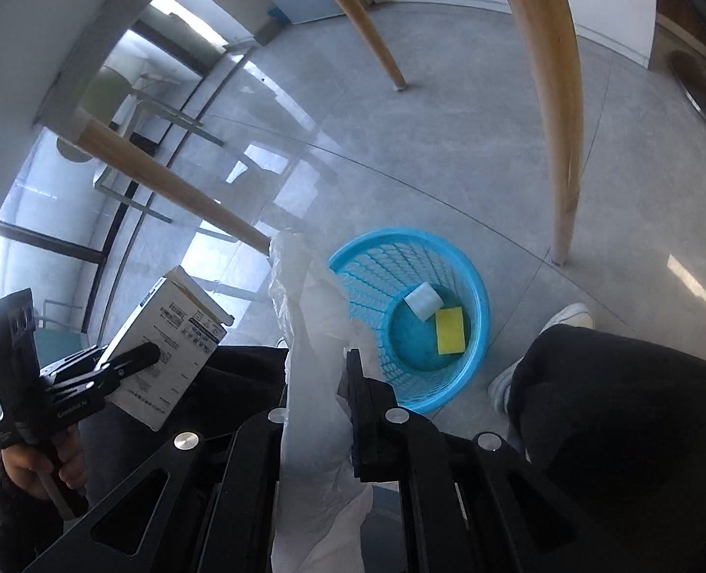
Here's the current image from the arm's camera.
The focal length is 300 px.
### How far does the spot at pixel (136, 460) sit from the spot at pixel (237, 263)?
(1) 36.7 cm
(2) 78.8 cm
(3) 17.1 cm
2

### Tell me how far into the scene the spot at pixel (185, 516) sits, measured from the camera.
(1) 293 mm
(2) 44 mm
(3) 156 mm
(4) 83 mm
2

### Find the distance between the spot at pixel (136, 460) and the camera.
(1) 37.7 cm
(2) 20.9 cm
2

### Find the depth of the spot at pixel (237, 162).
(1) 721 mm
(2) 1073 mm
2

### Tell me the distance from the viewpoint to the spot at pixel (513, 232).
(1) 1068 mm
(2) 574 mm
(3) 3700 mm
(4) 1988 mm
2

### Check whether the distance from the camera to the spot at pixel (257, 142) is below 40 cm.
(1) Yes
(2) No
2

